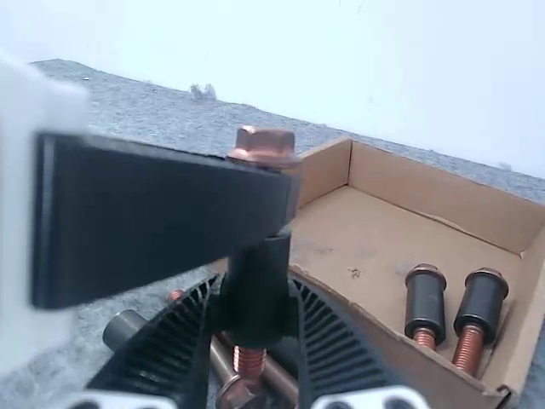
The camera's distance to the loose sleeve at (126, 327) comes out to 168 mm.
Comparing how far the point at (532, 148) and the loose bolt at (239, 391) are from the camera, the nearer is the loose bolt at (239, 391).
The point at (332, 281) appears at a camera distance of 221 mm.
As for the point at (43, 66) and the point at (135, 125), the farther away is the point at (43, 66).
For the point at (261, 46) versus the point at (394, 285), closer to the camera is the point at (394, 285).
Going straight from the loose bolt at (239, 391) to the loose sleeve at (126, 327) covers 58 mm.
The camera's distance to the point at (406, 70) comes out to 384 mm.
